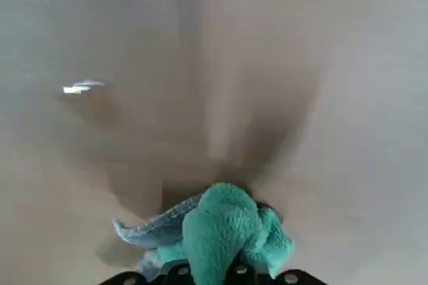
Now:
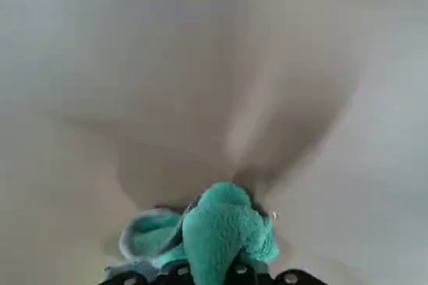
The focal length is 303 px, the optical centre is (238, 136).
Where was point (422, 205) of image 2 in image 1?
[263, 13]
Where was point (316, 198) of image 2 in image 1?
[137, 49]
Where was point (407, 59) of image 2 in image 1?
out of view
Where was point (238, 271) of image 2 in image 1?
on the gripper
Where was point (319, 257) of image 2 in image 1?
[194, 146]
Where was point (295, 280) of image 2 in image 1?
on the gripper
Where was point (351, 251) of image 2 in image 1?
[224, 125]
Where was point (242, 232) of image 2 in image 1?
moved
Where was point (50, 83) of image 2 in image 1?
out of view
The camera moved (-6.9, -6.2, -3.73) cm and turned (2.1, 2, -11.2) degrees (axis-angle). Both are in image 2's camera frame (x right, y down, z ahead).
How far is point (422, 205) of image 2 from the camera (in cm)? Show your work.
Same point in image 1: (263, 13)
Lens distortion: small
With the camera's turn undone = (263, 13) rotated by (-2.1, -2, 11.2) degrees = (274, 32)
Shift in y = 32 - 205 = -173 px
Pixels from centre = 32 - 136 = -104 px
Depth = (focal length · move down - pixels from centre · move ahead) / shift = (303 · (-6.2) - (-104) · (-3.73)) / (-173) = (-1878.6 - 387.92) / (-173) = -2266.52 / (-173) = 13.1 cm
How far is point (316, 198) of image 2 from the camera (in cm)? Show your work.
Same point in image 1: (137, 49)
Lens distortion: small
With the camera's turn undone = (137, 49) rotated by (-2.1, -2, 11.2) degrees = (144, 41)
Shift in x = 144 - 316 = -172 px
Pixels from centre = 144 - 238 = -94 px
Depth = (focal length · move right - pixels from centre · move ahead) / shift = (303 · (-6.9) - (-94) · (-3.73)) / (-172) = (-2090.7 - 350.62) / (-172) = -2441.32 / (-172) = 14.2 cm
